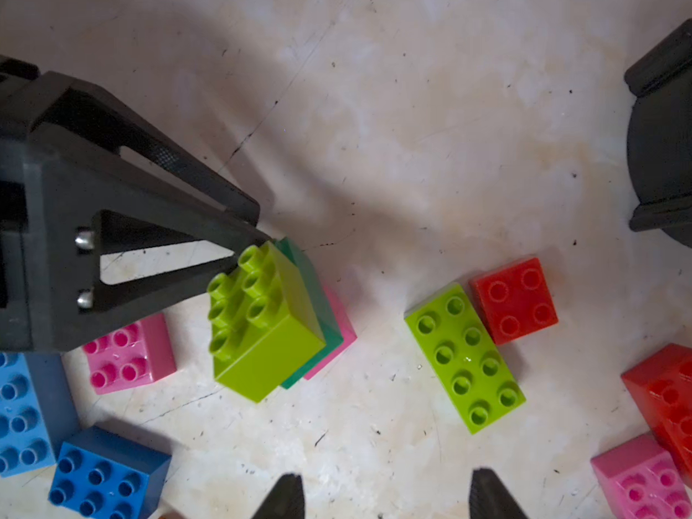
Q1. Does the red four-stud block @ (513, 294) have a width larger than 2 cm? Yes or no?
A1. yes

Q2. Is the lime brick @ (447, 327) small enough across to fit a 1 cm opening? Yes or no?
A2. no

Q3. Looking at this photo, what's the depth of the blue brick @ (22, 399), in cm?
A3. The blue brick @ (22, 399) sits about 19 cm away.

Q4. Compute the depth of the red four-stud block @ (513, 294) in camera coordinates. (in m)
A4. The red four-stud block @ (513, 294) sits about 0.18 m away.

